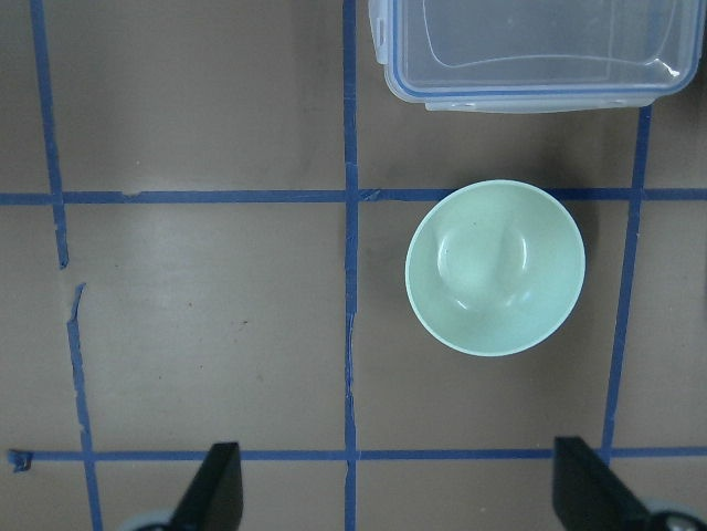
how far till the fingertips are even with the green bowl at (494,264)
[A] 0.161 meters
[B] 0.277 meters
[B] 0.277 meters
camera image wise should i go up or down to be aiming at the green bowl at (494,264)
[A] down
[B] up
[B] up
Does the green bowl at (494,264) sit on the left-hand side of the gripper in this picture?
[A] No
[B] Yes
[A] No
